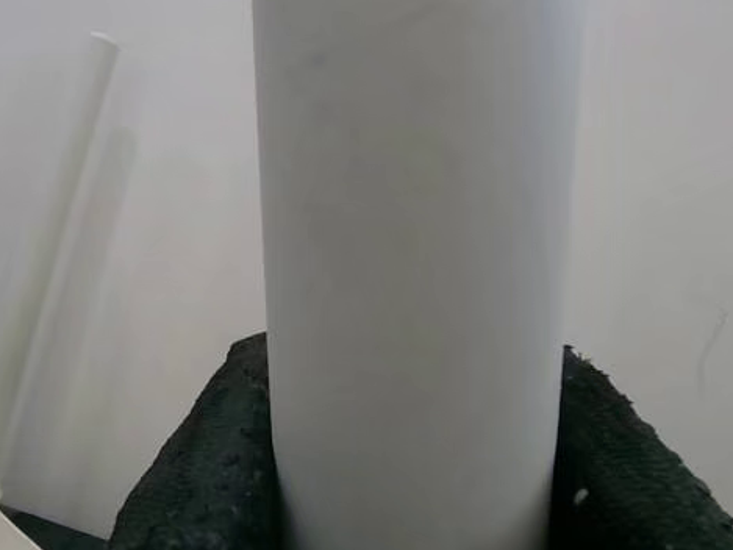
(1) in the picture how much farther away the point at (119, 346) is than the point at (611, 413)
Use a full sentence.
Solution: The depth of the point at (119, 346) minus the depth of the point at (611, 413) comes out to 48.3 cm.
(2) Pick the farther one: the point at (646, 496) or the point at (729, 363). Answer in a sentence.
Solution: Comparing the point at (729, 363) and the point at (646, 496), the more distant object is the point at (729, 363).
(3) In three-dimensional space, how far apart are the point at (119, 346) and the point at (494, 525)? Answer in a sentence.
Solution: Taking depth into account, the point at (119, 346) and the point at (494, 525) are 54.3 cm apart.
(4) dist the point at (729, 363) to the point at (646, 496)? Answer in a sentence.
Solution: The real-world distance between the point at (729, 363) and the point at (646, 496) is approximately 57.2 cm.
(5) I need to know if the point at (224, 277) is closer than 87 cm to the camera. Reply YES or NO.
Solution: YES.
